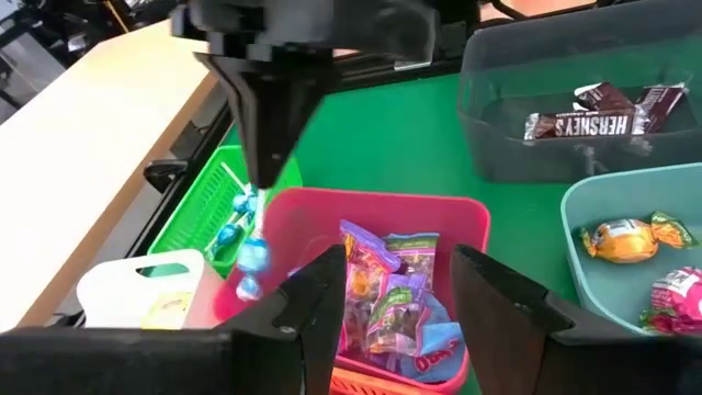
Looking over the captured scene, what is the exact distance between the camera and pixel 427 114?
42.3 cm

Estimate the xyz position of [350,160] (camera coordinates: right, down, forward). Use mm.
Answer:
(-4, -47, 417)

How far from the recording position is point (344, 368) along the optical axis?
0.706 ft

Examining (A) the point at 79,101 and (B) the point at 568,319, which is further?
(A) the point at 79,101

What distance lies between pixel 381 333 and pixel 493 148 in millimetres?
175

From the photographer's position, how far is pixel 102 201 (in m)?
0.507

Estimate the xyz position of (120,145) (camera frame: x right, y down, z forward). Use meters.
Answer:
(-0.402, -0.095, 0.605)

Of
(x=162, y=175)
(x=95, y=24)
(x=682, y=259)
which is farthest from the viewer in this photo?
(x=95, y=24)

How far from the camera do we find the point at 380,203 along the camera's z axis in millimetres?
284

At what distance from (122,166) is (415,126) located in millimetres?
458

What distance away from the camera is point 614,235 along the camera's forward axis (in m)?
0.238

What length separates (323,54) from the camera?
0.170 metres

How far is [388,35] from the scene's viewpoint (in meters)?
0.122

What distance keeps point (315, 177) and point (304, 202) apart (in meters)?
0.103

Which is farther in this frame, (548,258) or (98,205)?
(98,205)

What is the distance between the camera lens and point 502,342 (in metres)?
0.073

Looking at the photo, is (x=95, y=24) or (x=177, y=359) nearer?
(x=177, y=359)

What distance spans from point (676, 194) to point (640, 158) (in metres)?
0.042

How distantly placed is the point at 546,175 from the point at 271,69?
250 mm

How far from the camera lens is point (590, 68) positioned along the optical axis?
0.352m

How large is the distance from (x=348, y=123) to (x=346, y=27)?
355mm

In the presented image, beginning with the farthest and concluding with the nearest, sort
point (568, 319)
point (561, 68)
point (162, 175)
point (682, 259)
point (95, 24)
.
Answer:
1. point (95, 24)
2. point (162, 175)
3. point (561, 68)
4. point (682, 259)
5. point (568, 319)

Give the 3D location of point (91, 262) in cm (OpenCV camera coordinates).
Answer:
(-35.6, 8.4, 47.8)
